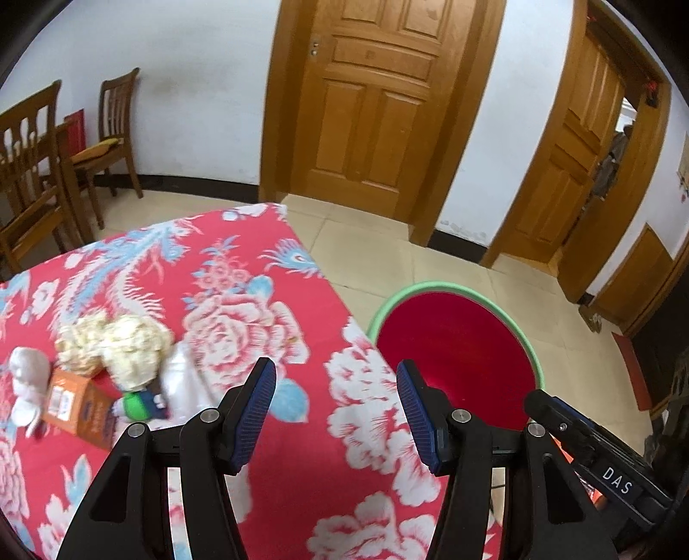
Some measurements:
Tell me if the small green-and-blue bottle near x=140, y=405 is beyond 60 mm from the camera. (Y/N) -> Y.
How far is point x=491, y=387 from the small green-and-blue bottle near x=140, y=405? Tell me briefly. -> Just about 458 mm.
What's the length of the vector from point x=309, y=67 to point x=272, y=500? Tell me briefly. -> Straight line: 1609 mm.
What's the distance from my viewpoint to point x=212, y=302? Tell me briefly. -> Around 248 mm.
Has point x=182, y=243 got more than 500 mm of space between it and the camera? (Y/N) -> N.
Camera distance of point x=346, y=485? Tell me briefly. -> About 155 mm from the camera.
Between point x=346, y=485 and point x=182, y=243, what's the distance? Tell me briefly. -> Close to 328 mm.
Are the camera and point x=309, y=67 separated by more than 1600 mm? (Y/N) -> N.
